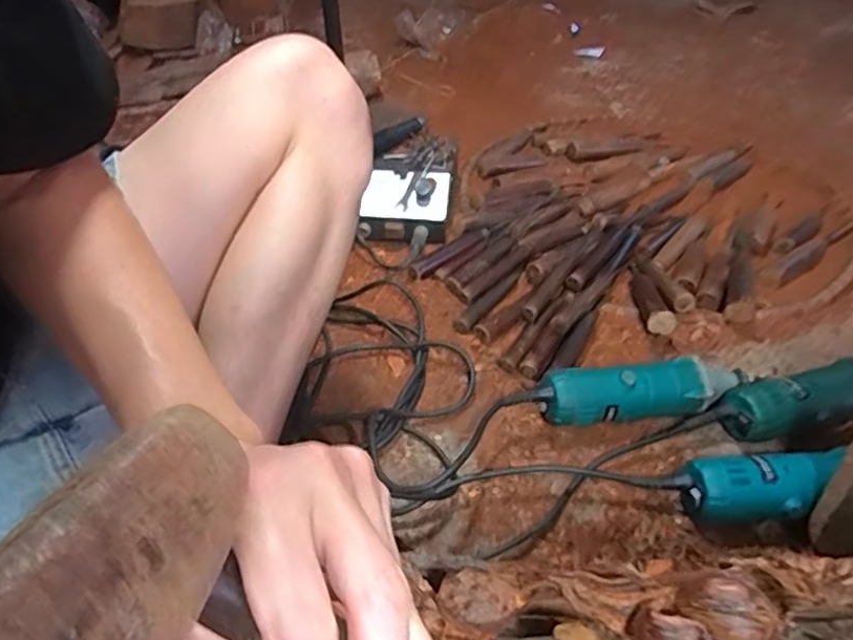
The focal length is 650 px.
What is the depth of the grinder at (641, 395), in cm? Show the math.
Edge pixels: (544, 402), (742, 379)
Physical span ≈ 18.8 cm
Apparent span = √((742 - 544)² + (402 - 379)²) = 199 px
Distance = focal length × physical span / apparent span = 650 × 18.8 / 199 = 61.4 cm
